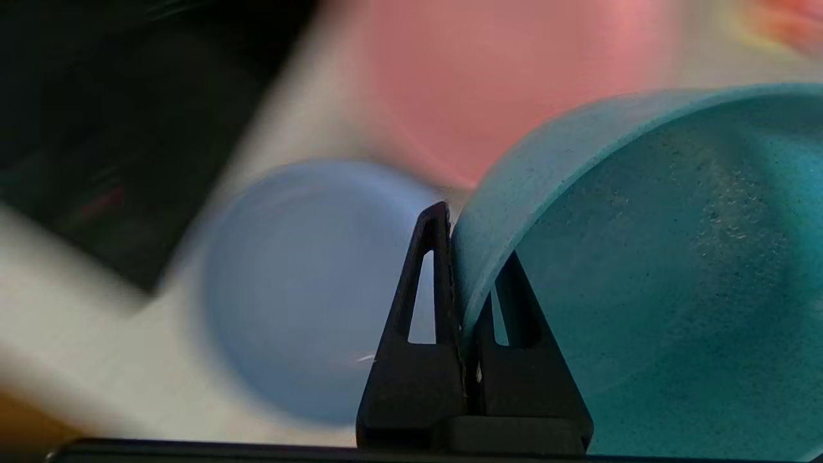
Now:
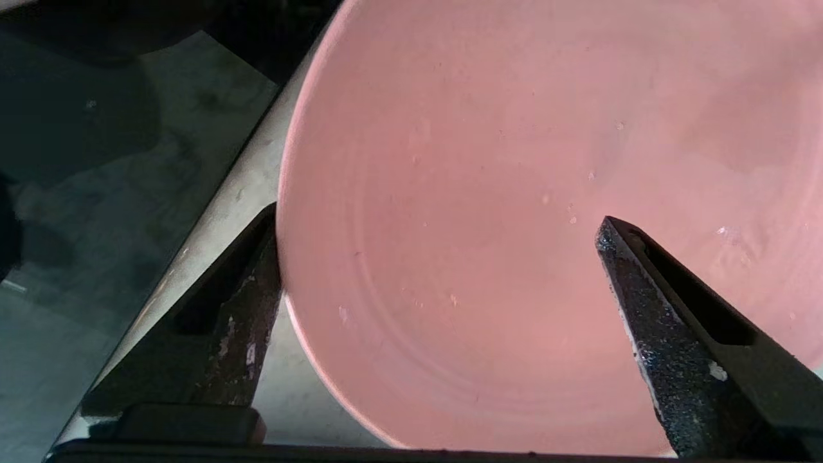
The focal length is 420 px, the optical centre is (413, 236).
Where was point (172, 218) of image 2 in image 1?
[247, 70]
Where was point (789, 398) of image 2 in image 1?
on the gripper
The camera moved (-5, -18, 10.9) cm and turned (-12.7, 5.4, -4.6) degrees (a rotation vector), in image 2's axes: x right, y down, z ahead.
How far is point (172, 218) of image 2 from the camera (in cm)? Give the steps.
Match in image 1: (247, 70)
Lens distortion: small
Without the rotation = (247, 70) rotated by (12.7, -5.4, 4.6) degrees = (194, -79)
Disparity in y = -79 - 218 = -297 px
Pixels from centre = -79 - 236 = -315 px
Depth = (focal length · move down - pixels from centre · move ahead) / disparity = (420 · (-18) - (-315) · 10.9) / (-297) = (-7560 - (-3433.5)) / (-297) = -4126.5 / (-297) = 13.9 cm
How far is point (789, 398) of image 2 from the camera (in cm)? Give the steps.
Match in image 1: it moves with the camera, so can't triangulate
Depth by eye ≈ 6.1 cm
